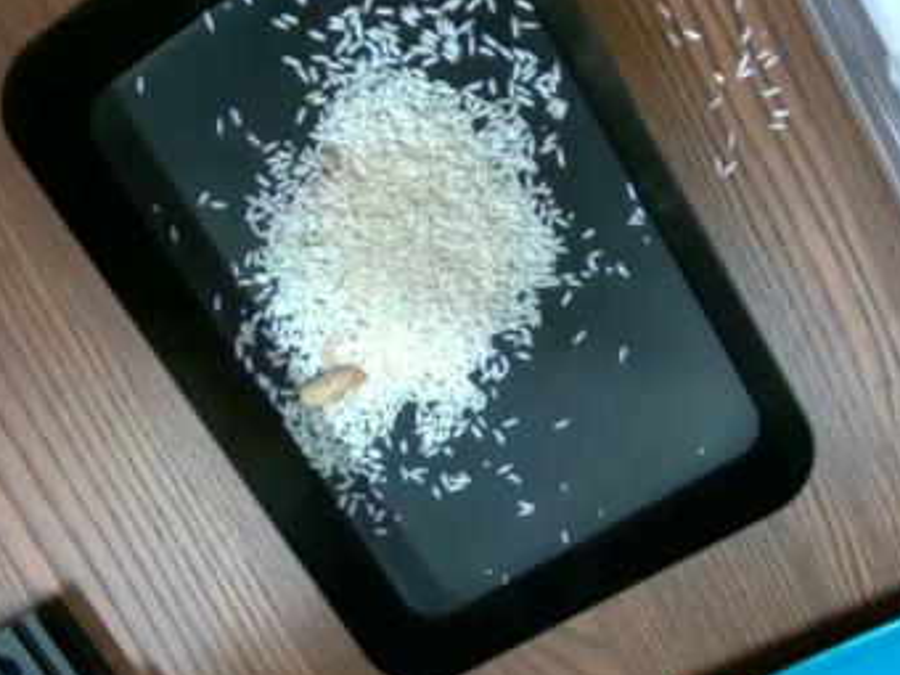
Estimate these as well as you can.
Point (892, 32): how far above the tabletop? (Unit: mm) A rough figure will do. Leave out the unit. 21
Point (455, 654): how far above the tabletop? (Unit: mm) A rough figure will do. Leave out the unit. 0
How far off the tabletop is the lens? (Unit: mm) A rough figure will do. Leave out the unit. 337
